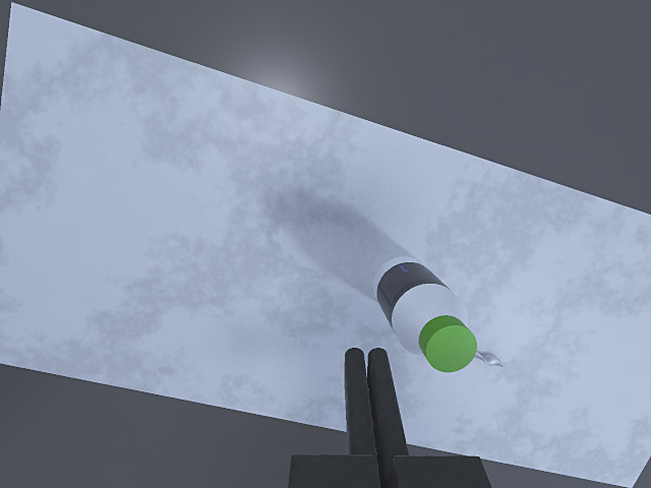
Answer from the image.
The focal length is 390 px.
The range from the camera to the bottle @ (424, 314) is 23.4 cm.
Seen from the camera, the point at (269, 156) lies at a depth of 28.5 cm.
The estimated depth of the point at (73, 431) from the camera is 33.0 cm.
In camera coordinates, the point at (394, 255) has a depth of 31.3 cm.
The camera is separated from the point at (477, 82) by 28.5 cm.
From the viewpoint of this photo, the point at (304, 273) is 31.1 cm away.
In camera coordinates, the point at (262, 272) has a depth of 30.8 cm.
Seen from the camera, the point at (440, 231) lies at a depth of 31.1 cm.
